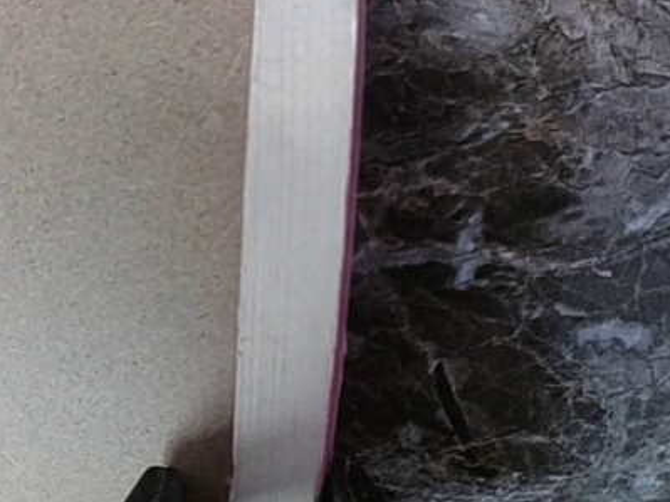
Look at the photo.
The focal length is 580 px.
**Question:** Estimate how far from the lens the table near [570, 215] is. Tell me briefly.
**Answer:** Approximately 9.2 cm.

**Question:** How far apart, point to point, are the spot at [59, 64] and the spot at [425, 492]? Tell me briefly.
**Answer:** ~10.5 cm

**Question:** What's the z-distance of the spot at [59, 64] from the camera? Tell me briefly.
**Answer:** Estimated at 9.2 cm.

